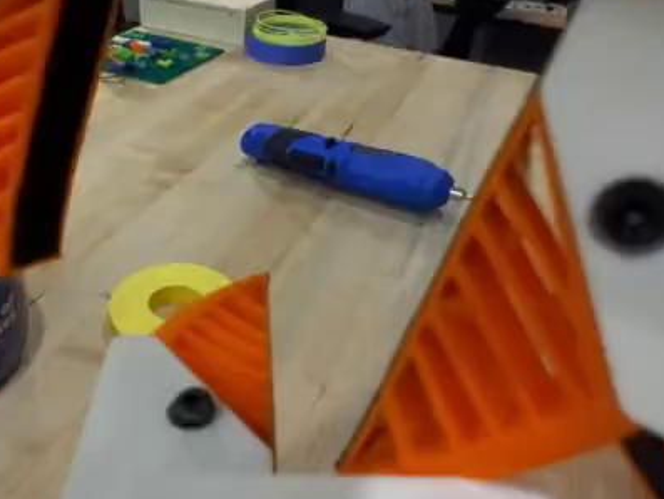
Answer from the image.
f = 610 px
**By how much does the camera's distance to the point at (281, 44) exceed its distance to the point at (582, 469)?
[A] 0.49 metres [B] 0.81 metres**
A

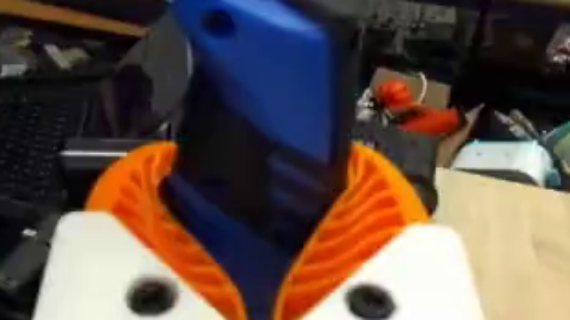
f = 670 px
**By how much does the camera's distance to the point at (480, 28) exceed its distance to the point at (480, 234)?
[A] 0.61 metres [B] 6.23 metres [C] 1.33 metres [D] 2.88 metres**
C

